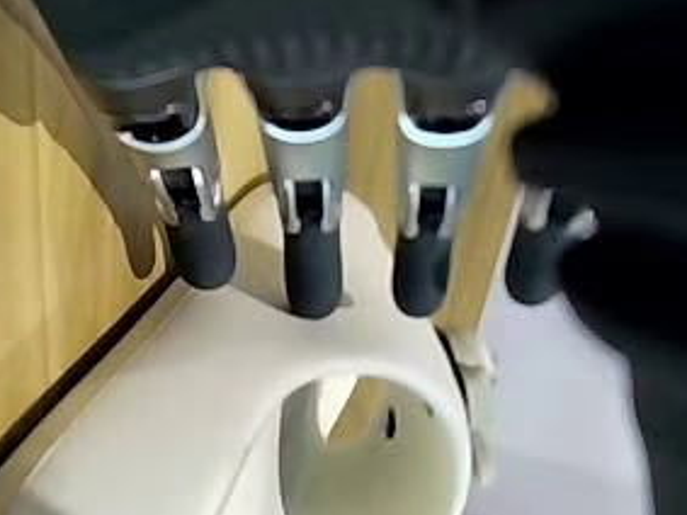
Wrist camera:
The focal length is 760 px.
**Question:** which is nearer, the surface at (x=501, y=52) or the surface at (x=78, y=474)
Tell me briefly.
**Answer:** The surface at (x=501, y=52) is closer.

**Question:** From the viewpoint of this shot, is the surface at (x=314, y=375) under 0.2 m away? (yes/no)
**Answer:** Yes

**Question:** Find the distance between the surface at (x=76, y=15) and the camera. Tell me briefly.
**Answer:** I'd say 0.075 m.

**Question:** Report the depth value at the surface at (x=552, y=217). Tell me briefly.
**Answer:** It's roughly 0.129 m from the lens.

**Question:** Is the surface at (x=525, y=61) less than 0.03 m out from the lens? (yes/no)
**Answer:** No

